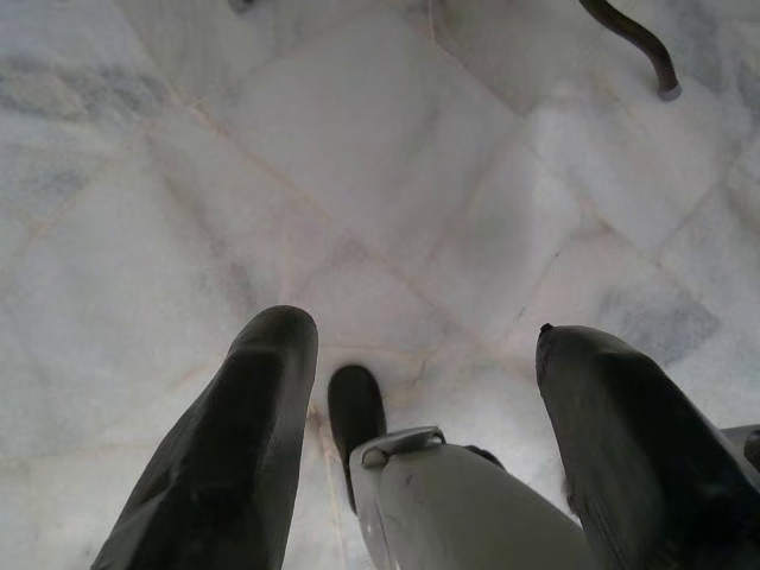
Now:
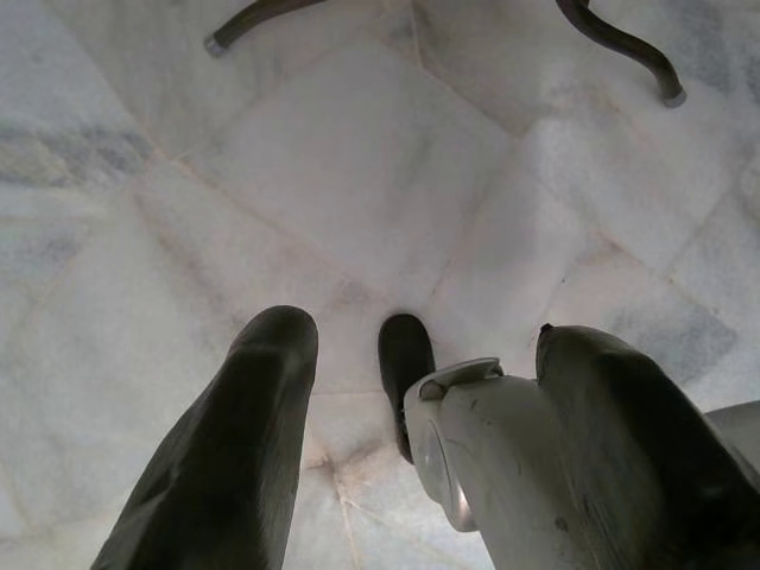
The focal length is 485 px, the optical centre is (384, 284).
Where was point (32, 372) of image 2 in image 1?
[25, 301]
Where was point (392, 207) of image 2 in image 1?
[397, 170]
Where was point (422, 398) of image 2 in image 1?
moved
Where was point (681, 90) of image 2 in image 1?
[676, 84]
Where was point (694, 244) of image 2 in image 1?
[682, 231]
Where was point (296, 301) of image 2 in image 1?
[296, 252]
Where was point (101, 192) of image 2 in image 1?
[113, 131]
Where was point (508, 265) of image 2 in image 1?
[505, 235]
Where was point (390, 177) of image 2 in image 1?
[397, 142]
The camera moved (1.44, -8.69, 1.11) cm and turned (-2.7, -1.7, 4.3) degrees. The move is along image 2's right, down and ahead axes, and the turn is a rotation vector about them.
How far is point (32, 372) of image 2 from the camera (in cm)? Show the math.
Match in image 1: (25, 301)
Lens distortion: small
With the camera's turn undone = (25, 301) rotated by (2.7, 1.7, -4.3) degrees = (49, 304)
Parallax in y = 304 - 372 = -68 px
Pixels from centre = 304 - 284 = 20 px
Depth = (focal length * move down - pixels from centre * move ahead) / parallax = (485 * (-8.69) - 20 * 1.11) / (-68) = (-4214.65 - 22.2) / (-68) = -4236.85 / (-68) = 62.3 cm
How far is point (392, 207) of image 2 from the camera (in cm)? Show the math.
Match in image 1: (397, 170)
Lens distortion: small
With the camera's turn undone = (397, 170) rotated by (2.7, 1.7, -4.3) degrees = (402, 144)
Parallax in y = 144 - 207 = -63 px
Pixels from centre = 144 - 284 = -140 px
Depth = (focal length * move down - pixels from centre * move ahead) / parallax = (485 * (-8.69) - (-140) * 1.11) / (-63) = (-4214.65 - (-155.4)) / (-63) = -4059.25 / (-63) = 64.4 cm
